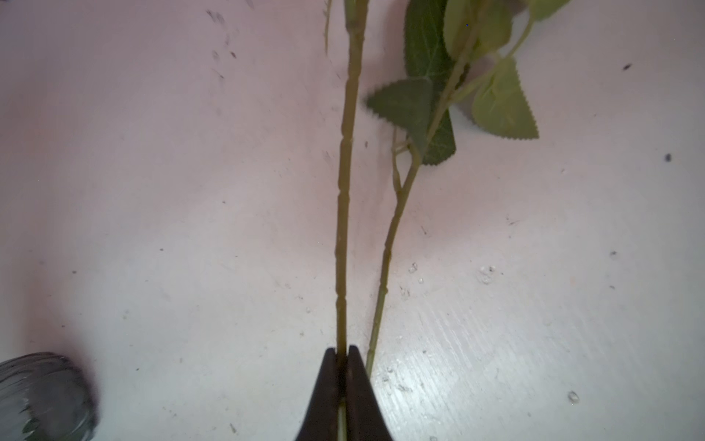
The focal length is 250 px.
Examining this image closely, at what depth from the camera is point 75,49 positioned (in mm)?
211

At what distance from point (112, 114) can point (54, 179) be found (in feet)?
0.287

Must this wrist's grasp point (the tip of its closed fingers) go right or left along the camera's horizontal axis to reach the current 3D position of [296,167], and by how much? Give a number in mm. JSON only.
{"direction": "left", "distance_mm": 27}

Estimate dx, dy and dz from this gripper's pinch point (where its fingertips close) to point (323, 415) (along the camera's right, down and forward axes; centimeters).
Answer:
(-0.3, -0.4, -3.1)

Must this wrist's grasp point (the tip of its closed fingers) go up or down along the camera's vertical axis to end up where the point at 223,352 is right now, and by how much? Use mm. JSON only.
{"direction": "down", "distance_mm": 41}

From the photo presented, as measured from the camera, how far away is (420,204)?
5.68 inches

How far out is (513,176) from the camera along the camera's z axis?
13.2 cm

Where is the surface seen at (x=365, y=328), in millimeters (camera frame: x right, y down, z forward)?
(17, 64, 155)

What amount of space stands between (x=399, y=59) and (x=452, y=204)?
0.085 metres

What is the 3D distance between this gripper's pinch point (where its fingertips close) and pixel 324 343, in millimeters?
73

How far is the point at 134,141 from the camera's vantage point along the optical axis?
197mm

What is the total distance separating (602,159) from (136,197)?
11.90 inches

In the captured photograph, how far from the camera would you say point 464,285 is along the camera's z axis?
14.0 cm

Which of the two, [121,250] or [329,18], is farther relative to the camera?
[121,250]

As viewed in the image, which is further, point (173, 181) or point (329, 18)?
point (173, 181)

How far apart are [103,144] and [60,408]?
201mm

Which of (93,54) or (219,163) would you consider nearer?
(219,163)

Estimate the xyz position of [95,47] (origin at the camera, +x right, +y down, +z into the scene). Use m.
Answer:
(-0.201, -0.135, 0.205)

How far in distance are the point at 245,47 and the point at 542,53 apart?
177 millimetres

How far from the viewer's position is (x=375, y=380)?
15.5 cm

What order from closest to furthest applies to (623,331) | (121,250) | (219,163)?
(623,331) → (219,163) → (121,250)

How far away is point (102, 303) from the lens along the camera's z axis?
212 mm

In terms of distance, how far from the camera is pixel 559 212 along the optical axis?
12.7cm

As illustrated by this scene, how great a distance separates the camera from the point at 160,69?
0.189m

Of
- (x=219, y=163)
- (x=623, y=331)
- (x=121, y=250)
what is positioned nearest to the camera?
(x=623, y=331)

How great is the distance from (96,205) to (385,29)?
0.260 m

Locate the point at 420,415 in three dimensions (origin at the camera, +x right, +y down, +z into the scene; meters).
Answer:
(0.050, 0.110, 0.149)
